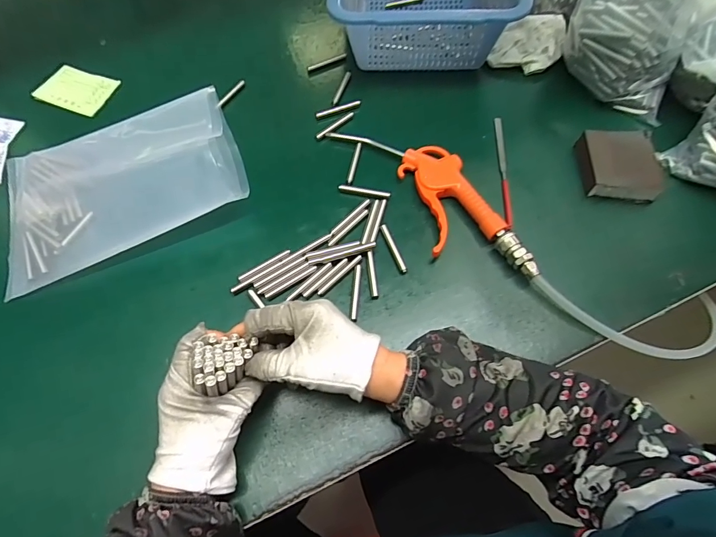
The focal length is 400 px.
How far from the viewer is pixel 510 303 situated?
38.8cm

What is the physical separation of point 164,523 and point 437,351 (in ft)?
0.731

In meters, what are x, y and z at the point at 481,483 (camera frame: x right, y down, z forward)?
(0.143, 0.249, 0.458)

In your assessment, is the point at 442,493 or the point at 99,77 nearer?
the point at 442,493

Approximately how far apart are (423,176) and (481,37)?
0.197 m

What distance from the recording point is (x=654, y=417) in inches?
10.66

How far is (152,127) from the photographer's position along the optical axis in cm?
47.0

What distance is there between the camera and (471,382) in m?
0.294

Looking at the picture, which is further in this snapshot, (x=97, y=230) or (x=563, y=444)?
(x=97, y=230)

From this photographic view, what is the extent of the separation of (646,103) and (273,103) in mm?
460

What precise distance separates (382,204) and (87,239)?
0.322 metres

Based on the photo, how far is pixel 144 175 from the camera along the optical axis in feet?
1.370

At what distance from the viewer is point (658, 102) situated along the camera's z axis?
469mm

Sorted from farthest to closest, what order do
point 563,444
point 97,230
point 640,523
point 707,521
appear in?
point 97,230 > point 563,444 > point 640,523 > point 707,521

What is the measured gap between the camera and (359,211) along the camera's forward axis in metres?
0.432

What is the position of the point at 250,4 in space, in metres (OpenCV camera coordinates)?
(-0.176, -0.432, 0.648)

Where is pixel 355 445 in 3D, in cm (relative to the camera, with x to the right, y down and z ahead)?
(-0.2, 15.0, 33.5)

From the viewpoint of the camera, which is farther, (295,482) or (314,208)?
(314,208)

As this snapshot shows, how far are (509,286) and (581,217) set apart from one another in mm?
131

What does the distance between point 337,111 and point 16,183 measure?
1.284 ft

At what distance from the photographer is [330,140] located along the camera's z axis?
48.8 cm

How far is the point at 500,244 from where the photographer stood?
398mm

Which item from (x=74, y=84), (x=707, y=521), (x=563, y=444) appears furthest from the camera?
(x=74, y=84)
